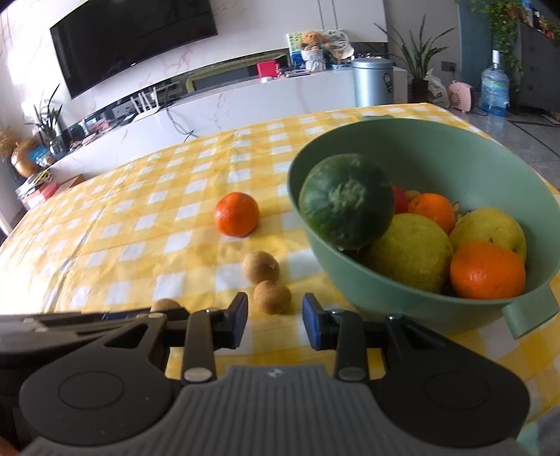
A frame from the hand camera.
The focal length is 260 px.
Would the spot at pixel (x=103, y=397) be farther from the viewpoint than the spot at pixel (x=64, y=288)? Reply YES or NO.
NO
How far does the spot at pixel (x=255, y=112) lie from the point of view of this shot?
The camera is 157.0 cm from the spot at pixel (x=255, y=112).
I'd like the distance from the camera to the spot at pixel (x=226, y=198).
24.4 cm.
Does the camera see the spot at pixel (x=270, y=67) from a shorter distance than the spot at pixel (x=492, y=254)? Reply YES or NO.
NO
